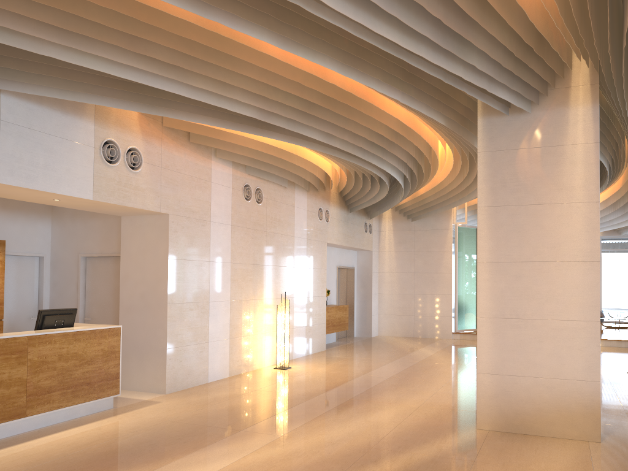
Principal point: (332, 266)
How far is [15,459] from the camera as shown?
16.1 feet

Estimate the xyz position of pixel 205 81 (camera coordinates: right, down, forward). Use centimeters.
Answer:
(-130, -189, 554)

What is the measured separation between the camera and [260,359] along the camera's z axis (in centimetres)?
1028

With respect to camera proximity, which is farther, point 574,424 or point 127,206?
point 127,206

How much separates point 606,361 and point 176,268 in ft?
30.0

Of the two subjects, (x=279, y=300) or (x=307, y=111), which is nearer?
(x=307, y=111)

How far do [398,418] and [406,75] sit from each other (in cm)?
391

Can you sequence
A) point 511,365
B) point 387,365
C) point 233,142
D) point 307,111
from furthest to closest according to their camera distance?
point 387,365
point 233,142
point 307,111
point 511,365

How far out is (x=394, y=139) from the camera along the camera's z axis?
8.19 meters

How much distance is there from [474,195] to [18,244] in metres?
8.73

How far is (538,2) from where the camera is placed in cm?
488

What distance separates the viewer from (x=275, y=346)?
1082 centimetres

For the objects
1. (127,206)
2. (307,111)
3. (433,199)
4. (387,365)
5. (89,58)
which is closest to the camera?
(89,58)

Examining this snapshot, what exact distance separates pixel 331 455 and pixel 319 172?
7.44 meters

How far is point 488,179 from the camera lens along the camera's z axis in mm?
6135

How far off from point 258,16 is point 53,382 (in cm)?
453

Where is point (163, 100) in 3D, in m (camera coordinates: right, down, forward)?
(-1.91, -1.87, 6.14)

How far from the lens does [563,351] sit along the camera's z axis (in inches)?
228

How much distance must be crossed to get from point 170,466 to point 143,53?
12.1 ft

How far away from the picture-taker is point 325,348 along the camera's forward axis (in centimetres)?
1310

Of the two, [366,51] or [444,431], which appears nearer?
[366,51]

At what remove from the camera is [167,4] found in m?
4.64

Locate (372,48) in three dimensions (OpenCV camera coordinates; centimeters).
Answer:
(36, -201, 499)
